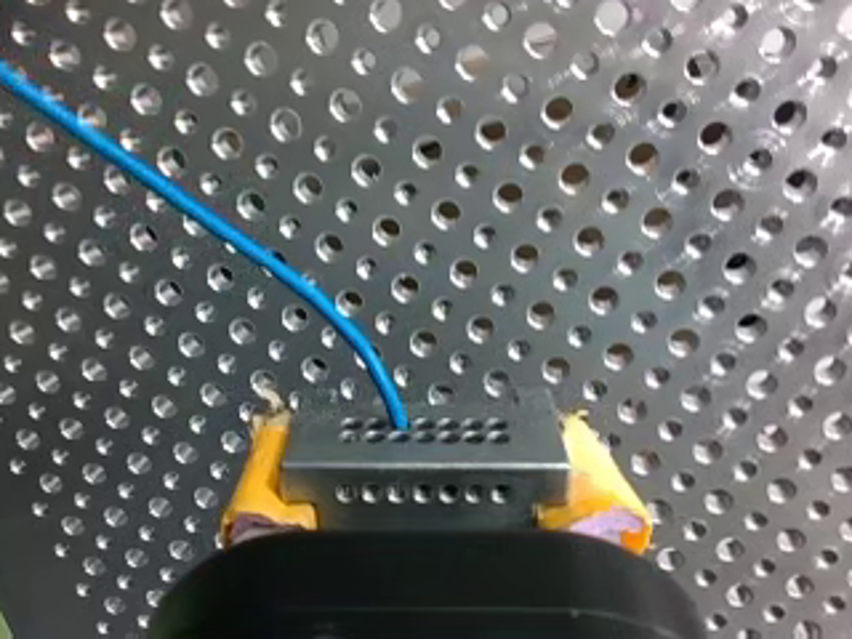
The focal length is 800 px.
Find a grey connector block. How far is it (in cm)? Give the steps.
Position in the image: (459, 472)
Edges: (286, 460), (565, 460)
Size in the image = 565 - 286 = 279 px
True size ≈ 4.0 cm
Depth = focal length * true size / size in the image = 800 * 4.0 / 279 = 11.5 cm
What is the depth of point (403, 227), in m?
0.254
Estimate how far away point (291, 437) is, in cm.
11.9
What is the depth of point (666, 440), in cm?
26.7
